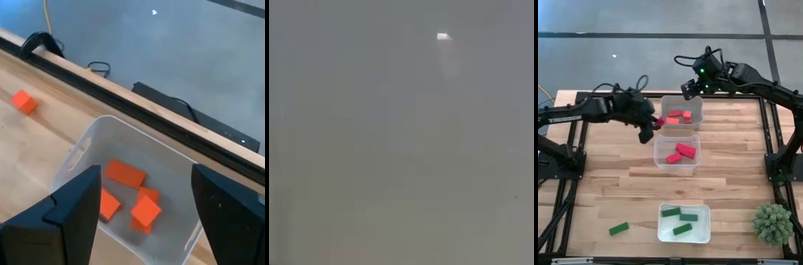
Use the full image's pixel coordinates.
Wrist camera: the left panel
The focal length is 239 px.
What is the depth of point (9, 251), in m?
0.038
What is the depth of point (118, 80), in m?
1.507
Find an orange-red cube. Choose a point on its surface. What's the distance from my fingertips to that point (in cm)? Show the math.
Where the fingertips would meet: pixel (149, 173), depth: about 10.9 cm
Orange-red cube: pixel (23, 101), depth: about 43.9 cm
Ahead = object depth - fingertip depth = 43.9 - 10.9 = 33.0 cm
Right of the fingertips: about -20.2 cm
Down from the fingertips: about -7.6 cm
Straight-line distance = sqrt(ahead^2 + right^2 + down^2) = sqrt(33.0^2 + (-20.2)^2 + (-7.6)^2) = 39.4 cm
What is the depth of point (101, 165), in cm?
39.9
